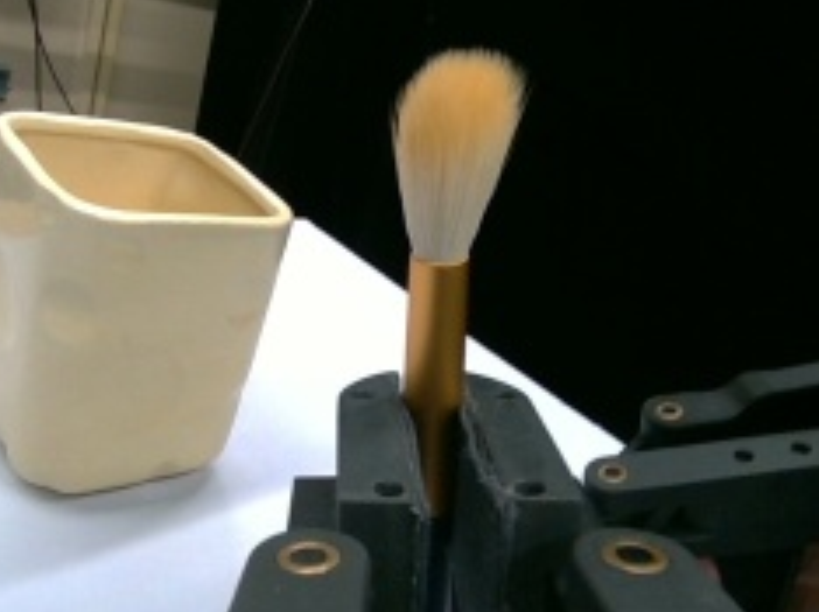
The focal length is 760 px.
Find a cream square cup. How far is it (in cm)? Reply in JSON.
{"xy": [131, 222], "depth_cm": 20.8}
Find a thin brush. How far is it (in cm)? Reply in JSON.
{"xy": [460, 106], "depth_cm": 8.4}
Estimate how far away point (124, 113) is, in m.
1.556
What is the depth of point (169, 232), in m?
0.216
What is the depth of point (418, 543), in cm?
7.8
